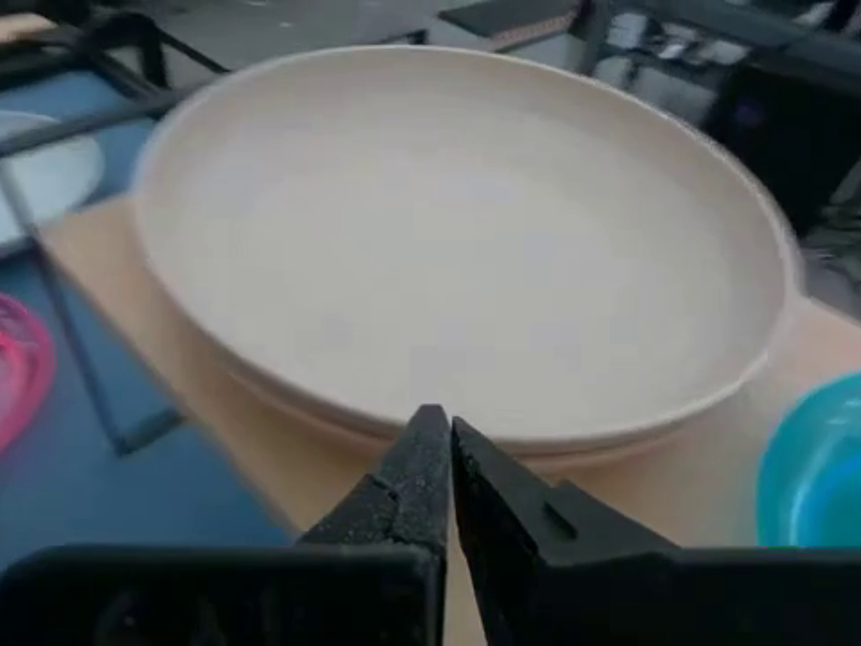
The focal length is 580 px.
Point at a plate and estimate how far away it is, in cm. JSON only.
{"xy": [442, 230], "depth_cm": 20.3}
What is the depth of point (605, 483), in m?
0.151
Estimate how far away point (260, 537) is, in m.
0.280
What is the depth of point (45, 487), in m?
0.288
